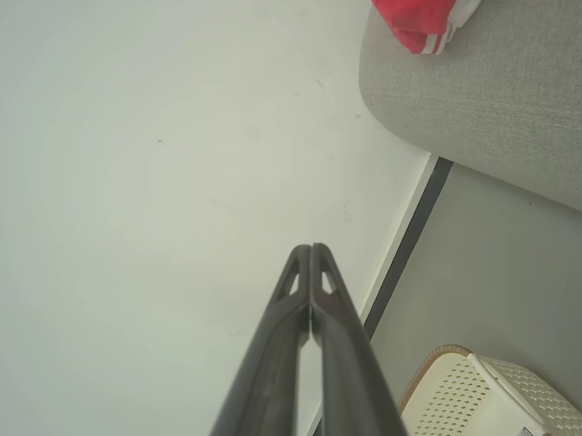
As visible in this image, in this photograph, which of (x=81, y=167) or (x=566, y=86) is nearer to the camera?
(x=566, y=86)

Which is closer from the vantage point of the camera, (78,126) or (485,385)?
(485,385)

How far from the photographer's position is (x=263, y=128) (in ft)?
1.901

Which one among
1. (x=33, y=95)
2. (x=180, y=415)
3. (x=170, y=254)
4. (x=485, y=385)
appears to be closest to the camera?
(x=485, y=385)

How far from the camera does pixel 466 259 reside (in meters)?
0.565

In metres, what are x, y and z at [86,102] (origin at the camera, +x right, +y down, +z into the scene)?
(-0.316, -0.178, 0.531)

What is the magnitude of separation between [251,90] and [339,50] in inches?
6.51

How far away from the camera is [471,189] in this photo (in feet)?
1.929

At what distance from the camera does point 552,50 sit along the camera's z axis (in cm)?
16.8

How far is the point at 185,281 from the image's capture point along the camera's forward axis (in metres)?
0.655

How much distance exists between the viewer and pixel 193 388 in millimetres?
751

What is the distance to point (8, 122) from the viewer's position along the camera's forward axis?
52.5 cm

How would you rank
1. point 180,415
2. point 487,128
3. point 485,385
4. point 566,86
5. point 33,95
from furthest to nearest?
1. point 180,415
2. point 33,95
3. point 485,385
4. point 487,128
5. point 566,86

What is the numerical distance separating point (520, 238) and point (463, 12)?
15.74 inches

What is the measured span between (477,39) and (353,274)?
55.3 centimetres

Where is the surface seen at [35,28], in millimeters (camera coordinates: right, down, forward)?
(-364, -270, 490)

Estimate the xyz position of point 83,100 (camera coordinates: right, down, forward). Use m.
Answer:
(-0.319, -0.180, 0.529)

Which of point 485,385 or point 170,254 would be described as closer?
point 485,385

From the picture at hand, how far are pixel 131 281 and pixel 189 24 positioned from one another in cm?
46.4

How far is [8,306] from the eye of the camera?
621mm

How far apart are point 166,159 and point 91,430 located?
69.2 centimetres

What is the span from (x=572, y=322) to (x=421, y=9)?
0.434 meters

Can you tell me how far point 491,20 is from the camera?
0.211m
